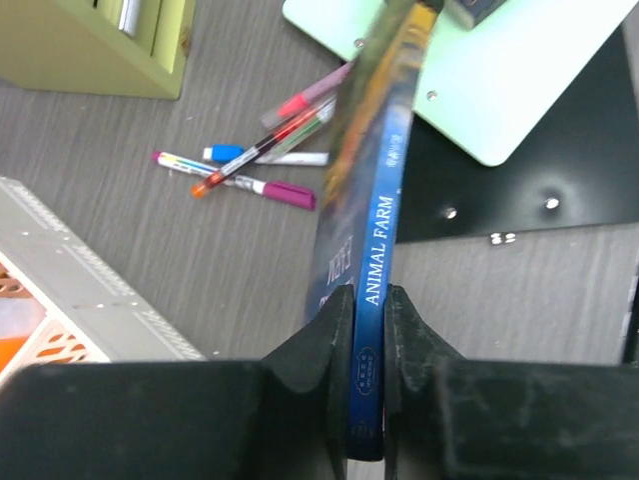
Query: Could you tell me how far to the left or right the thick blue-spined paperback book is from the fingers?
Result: Right: 0.6cm
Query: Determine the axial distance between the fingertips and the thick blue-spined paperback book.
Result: 2.5cm
